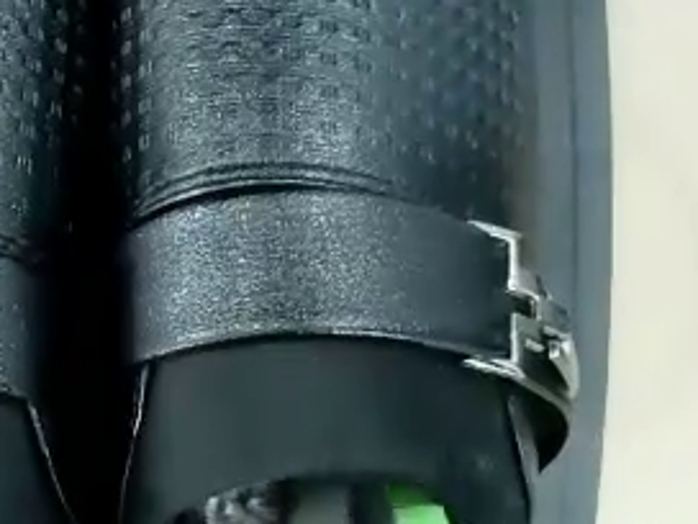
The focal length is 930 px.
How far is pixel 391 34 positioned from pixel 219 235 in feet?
0.114

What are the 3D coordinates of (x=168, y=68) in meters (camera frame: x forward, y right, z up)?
(0.117, -0.023, 0.025)

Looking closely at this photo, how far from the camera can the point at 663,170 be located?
0.320 meters

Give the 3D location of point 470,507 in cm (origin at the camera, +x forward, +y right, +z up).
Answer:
(11.3, 1.6, -3.0)

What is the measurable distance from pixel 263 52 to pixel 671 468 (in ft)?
0.846

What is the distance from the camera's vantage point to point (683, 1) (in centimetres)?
32.5

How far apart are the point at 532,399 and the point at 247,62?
5.9cm

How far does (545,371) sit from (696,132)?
0.747 feet

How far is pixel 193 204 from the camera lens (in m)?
0.110

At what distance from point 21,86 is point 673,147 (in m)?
0.260

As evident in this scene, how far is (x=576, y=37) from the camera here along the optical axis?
209 millimetres

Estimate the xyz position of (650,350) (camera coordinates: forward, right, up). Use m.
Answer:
(0.315, 0.106, -0.031)

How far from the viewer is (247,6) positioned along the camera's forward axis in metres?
0.115

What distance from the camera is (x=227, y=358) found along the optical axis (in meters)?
0.105

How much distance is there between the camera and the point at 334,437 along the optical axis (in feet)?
0.332

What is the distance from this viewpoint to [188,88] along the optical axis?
114 millimetres

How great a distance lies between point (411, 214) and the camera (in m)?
0.113

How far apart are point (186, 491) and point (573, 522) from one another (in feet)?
0.527
